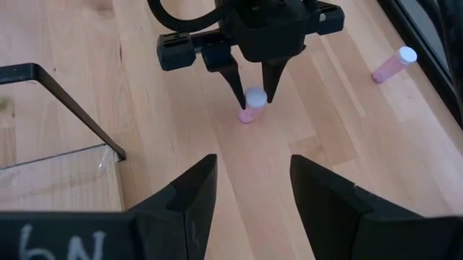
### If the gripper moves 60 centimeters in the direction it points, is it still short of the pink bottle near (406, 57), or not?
no

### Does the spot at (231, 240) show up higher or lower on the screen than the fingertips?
lower

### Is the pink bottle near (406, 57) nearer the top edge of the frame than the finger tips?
yes

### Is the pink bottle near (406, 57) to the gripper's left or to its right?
right

